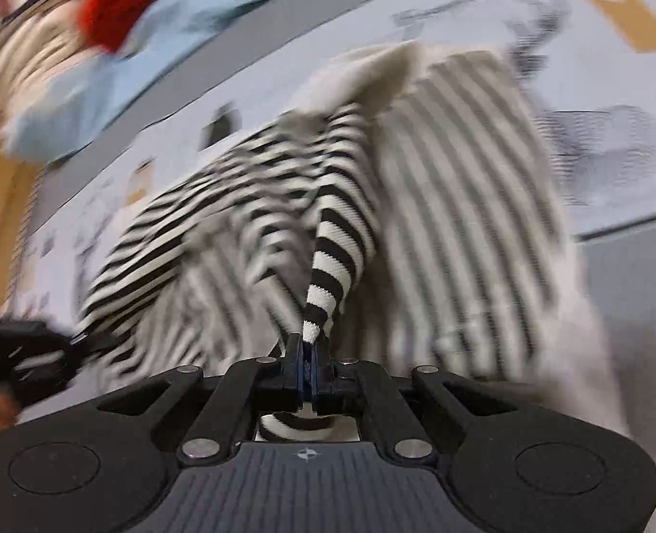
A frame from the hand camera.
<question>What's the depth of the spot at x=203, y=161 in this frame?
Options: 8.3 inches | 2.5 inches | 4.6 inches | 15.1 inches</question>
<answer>15.1 inches</answer>
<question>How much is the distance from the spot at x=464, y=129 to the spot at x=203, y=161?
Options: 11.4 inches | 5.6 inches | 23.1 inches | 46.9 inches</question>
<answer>11.4 inches</answer>
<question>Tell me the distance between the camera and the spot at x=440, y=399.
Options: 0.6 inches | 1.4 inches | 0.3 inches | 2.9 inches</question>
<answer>2.9 inches</answer>
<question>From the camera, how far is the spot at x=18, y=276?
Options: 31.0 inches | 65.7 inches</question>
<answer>31.0 inches</answer>
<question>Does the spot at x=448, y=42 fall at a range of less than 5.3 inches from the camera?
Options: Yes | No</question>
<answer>No</answer>
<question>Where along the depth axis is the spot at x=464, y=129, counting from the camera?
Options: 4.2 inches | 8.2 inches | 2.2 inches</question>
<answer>8.2 inches</answer>
